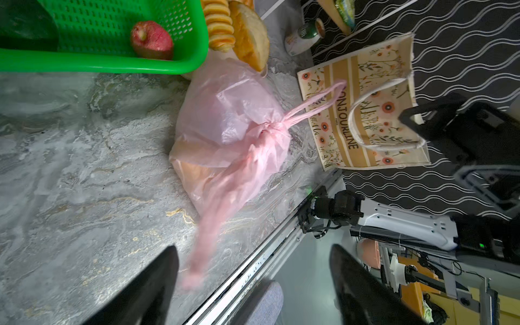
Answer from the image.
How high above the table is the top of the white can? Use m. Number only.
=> 0.116
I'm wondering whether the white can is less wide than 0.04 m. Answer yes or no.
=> No.
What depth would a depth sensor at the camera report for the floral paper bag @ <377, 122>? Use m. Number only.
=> 0.507
